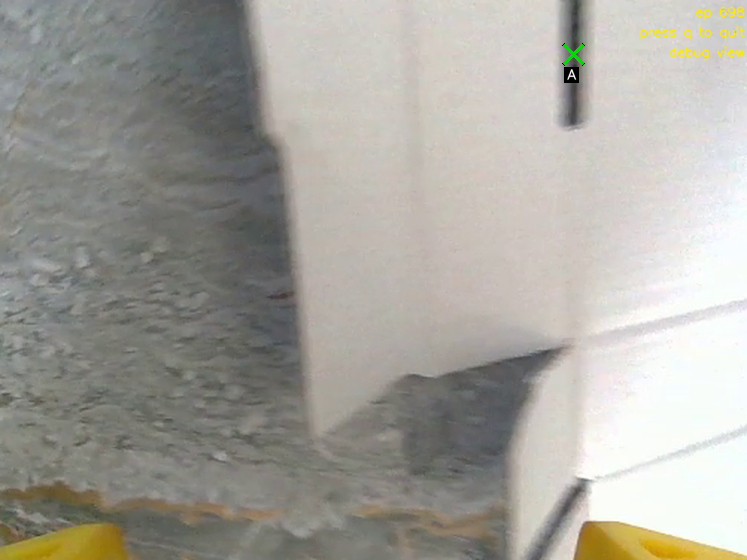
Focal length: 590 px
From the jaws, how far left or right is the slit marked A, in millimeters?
right by 53
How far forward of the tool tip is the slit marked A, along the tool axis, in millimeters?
85
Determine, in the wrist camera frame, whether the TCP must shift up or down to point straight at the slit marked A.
up
